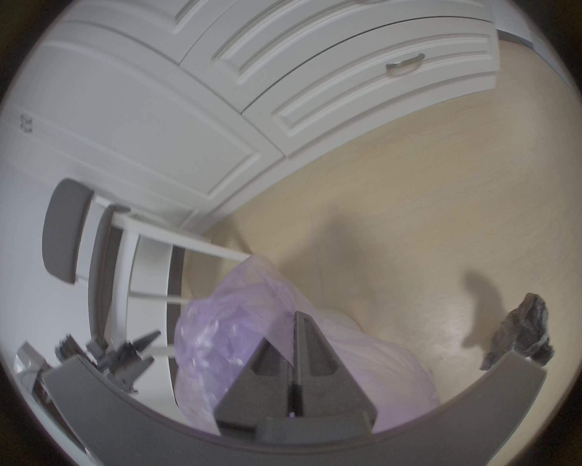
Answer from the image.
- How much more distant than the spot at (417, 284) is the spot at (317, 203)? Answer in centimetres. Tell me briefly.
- Depth difference is 19.7 cm.
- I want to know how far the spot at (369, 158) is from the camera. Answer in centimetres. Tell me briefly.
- Approximately 37.3 cm.
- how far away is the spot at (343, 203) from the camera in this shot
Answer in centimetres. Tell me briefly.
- I'd estimate 38.7 cm.
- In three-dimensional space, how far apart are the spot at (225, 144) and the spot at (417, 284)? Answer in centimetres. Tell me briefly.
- roughly 56.2 cm
